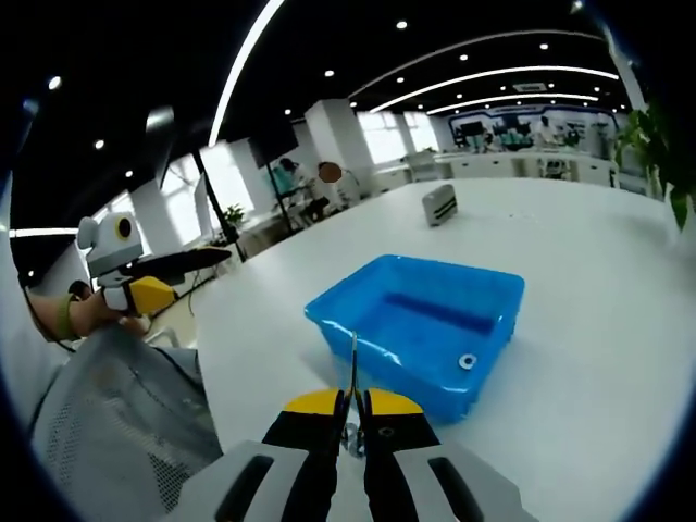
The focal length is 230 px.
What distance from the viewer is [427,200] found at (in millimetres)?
433

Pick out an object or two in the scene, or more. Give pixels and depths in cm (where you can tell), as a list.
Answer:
- container (370, 327): 24.0 cm
- tweezers (353, 364)

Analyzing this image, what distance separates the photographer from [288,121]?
4.892ft

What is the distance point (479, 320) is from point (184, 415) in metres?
0.31

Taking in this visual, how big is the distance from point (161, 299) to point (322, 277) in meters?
0.29

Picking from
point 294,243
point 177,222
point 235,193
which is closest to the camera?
point 294,243

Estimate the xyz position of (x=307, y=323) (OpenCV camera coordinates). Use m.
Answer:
(-0.056, 0.056, 0.289)

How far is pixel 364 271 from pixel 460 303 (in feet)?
0.36

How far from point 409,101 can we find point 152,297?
245.84 inches

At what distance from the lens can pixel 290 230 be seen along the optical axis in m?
2.00

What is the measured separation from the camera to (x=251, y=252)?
10.523ft

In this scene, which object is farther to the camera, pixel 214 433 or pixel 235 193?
pixel 235 193

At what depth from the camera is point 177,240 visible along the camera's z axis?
317.6 cm

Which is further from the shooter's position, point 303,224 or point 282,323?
point 303,224

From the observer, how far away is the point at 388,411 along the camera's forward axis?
78 millimetres

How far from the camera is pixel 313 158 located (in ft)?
13.90

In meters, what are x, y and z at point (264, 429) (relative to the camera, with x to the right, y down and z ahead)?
(-0.074, 0.129, 0.159)

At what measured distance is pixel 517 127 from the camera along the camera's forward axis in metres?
3.04
